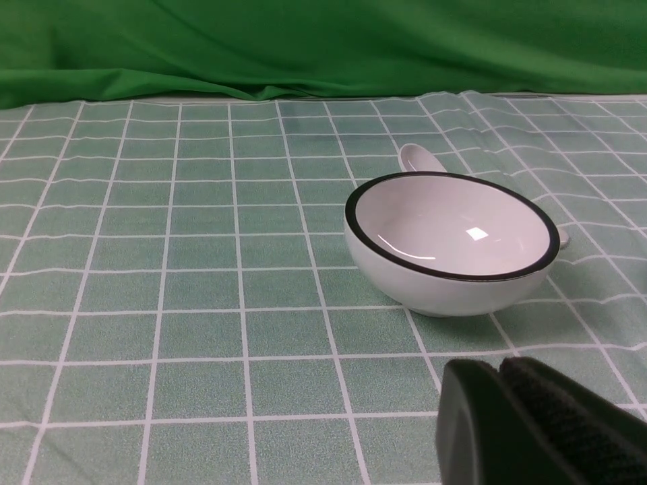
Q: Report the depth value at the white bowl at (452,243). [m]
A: 0.364 metres from the camera.
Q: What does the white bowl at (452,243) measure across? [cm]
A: Maybe 10.5 centimetres.
